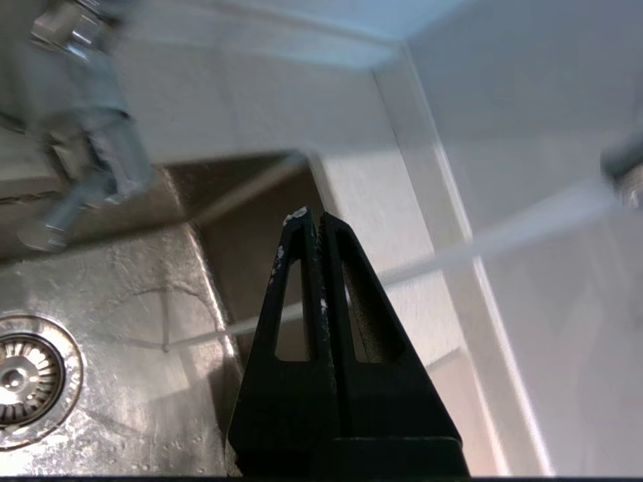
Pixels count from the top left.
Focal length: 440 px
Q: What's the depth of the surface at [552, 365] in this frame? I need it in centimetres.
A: approx. 52 centimetres
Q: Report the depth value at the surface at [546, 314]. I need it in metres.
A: approx. 0.52 metres
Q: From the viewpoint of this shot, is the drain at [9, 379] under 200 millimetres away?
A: no
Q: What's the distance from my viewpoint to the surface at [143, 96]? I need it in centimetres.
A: approx. 32 centimetres
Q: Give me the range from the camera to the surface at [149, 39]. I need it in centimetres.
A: approx. 34 centimetres
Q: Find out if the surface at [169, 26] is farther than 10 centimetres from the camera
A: yes
